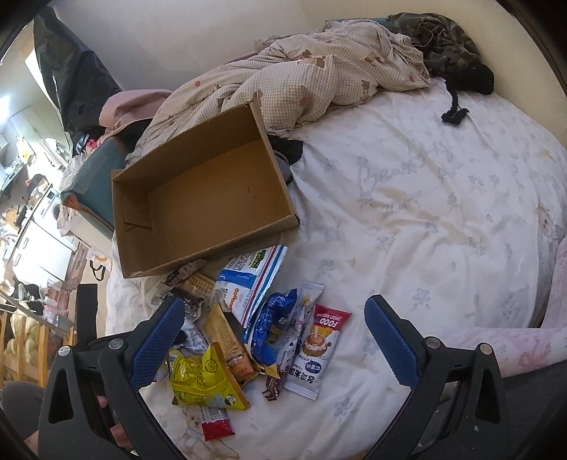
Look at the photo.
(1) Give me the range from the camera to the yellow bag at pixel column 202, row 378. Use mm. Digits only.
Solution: 186
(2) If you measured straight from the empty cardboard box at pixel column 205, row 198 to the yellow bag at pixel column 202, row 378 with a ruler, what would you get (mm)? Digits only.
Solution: 291
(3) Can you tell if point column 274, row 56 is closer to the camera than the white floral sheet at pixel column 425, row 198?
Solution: no
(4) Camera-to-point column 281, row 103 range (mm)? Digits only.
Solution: 419
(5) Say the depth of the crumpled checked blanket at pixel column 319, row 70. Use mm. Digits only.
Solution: 378
